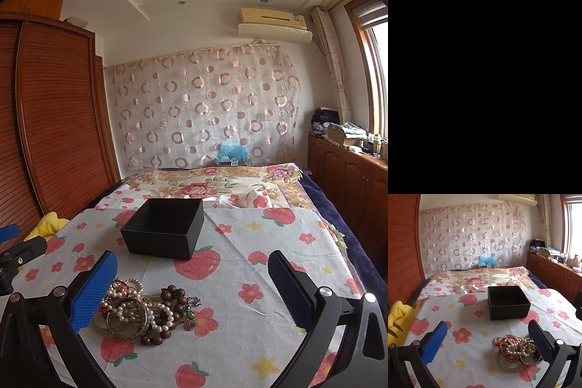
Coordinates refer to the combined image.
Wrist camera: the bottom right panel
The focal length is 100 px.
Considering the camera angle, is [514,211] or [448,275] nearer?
[448,275]

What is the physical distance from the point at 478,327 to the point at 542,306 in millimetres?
259

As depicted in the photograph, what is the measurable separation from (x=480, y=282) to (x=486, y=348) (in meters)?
1.002

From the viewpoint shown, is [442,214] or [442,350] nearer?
[442,350]

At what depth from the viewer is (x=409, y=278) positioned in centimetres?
82.5

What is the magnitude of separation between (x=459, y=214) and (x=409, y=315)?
199.4 cm

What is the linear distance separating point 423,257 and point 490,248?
1481 mm

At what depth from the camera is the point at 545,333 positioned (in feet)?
0.243

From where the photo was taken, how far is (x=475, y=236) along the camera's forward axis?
1.835 m

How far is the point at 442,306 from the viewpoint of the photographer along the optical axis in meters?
0.366

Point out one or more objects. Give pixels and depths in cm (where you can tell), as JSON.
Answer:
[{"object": "floral quilt", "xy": [481, 278], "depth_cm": 127.5}, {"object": "yellow plush toy", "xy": [394, 327]}, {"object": "wooden wardrobe", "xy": [390, 247]}]

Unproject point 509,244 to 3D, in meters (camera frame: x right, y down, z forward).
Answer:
(0.531, -1.014, 1.960)

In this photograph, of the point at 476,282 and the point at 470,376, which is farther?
the point at 476,282

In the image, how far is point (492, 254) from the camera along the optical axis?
2.076 m

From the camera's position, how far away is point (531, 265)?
2012 millimetres

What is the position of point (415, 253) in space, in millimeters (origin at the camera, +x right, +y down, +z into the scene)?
(-828, -453, 926)

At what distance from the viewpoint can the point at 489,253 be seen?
206.6cm

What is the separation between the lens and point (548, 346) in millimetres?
59
